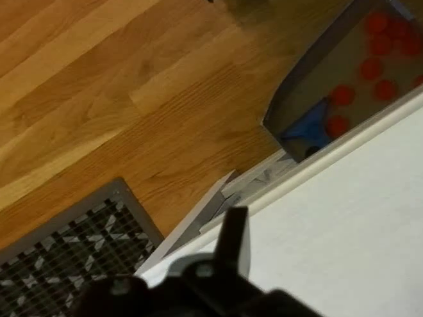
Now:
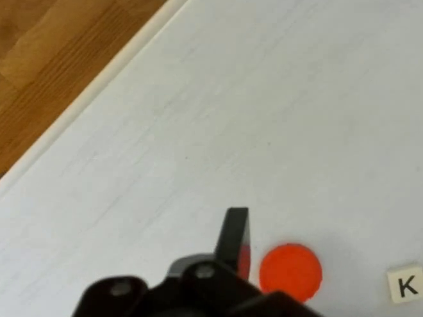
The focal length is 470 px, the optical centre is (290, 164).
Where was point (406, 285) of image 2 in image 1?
out of view
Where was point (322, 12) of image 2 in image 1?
[376, 204]
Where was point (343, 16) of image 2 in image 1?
[388, 208]
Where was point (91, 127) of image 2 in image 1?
hidden
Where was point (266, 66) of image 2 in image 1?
[336, 227]
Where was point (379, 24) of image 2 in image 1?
[410, 217]
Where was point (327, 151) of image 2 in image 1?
[362, 282]
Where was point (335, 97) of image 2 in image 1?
[374, 252]
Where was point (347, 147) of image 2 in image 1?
[376, 283]
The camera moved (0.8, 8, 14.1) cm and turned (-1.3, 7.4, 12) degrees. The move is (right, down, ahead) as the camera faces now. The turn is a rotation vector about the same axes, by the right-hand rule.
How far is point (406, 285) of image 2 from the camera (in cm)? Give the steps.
In image 1: out of view, so can't triangulate
Depth by eye ≈ 24.7 cm
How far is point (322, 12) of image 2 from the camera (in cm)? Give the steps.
In image 1: (376, 204)
Lens distortion: small
Without the rotation = (376, 204) rotated by (1.3, -7.4, -12) degrees = (320, 181)
Shift in y = 181 - 12 = 169 px
Pixels from centre = 181 - 164 = 17 px
Depth = (focal length · move down - pixels from centre · move ahead) / shift = (470 · 8 - 17 · 14.1) / 169 = (3760 - 239.7) / 169 = 3520.3 / 169 = 20.8 cm
